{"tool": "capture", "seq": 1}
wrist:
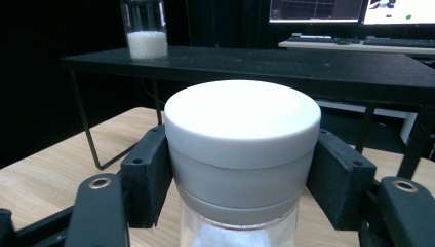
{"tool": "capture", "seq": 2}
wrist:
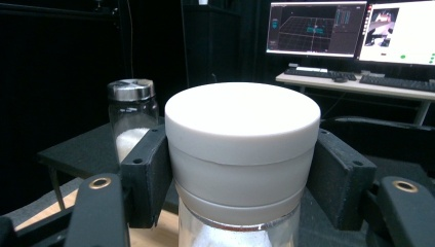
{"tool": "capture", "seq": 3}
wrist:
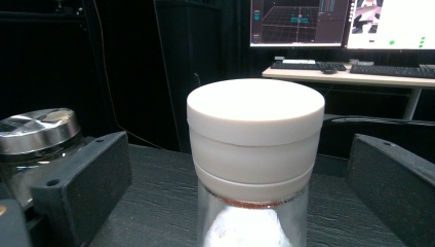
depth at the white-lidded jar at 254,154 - 8.2 centimeters
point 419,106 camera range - 150.0 centimeters
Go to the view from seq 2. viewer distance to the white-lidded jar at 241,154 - 6.2 centimeters
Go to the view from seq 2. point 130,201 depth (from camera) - 6.8 centimeters
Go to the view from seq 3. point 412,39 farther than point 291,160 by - 121.8 centimeters
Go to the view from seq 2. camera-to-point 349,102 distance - 167.2 centimeters
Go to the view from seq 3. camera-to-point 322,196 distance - 24.0 centimeters
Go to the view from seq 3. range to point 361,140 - 8.4 centimeters
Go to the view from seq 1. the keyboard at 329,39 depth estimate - 154.4 centimeters
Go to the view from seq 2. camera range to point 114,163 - 29.4 centimeters
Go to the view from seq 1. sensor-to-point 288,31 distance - 191.6 centimeters
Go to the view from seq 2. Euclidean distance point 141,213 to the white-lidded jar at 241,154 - 3.8 centimeters
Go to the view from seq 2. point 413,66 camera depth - 141.6 centimeters
